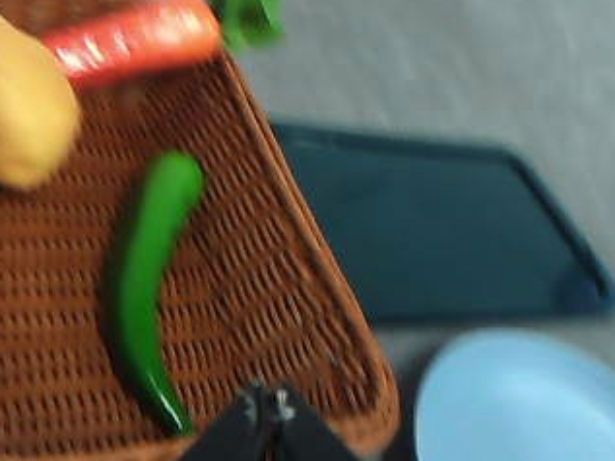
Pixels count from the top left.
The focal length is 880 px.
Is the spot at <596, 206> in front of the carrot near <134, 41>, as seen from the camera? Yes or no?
No.
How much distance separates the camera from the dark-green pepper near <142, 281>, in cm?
Around 38 cm.
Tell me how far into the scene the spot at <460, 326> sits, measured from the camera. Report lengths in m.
Around 0.52 m.
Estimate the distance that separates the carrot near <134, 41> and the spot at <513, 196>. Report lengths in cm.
Around 31 cm.
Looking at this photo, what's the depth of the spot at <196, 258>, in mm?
Around 442 mm.
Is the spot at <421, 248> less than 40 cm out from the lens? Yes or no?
No.
